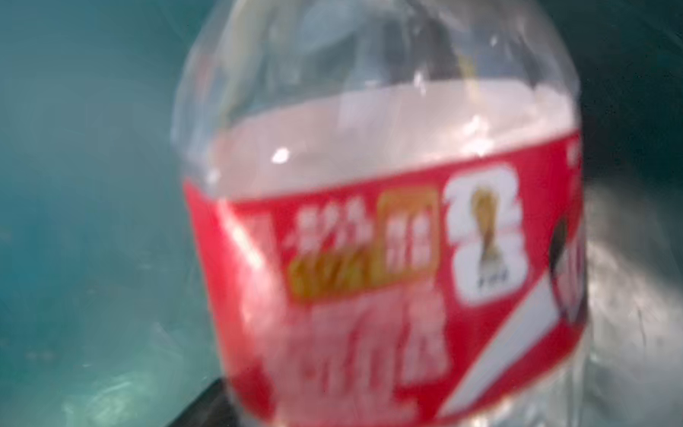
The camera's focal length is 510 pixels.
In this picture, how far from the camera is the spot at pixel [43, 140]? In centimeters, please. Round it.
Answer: approx. 20 cm
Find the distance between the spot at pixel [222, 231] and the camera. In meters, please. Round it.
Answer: approx. 0.07 m
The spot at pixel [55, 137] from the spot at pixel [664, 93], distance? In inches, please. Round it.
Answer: approx. 7 in
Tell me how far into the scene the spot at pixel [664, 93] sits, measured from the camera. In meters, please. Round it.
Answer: approx. 0.08 m
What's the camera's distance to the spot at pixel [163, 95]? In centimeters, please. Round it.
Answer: approx. 16 cm
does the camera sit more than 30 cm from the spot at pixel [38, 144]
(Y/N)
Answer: N
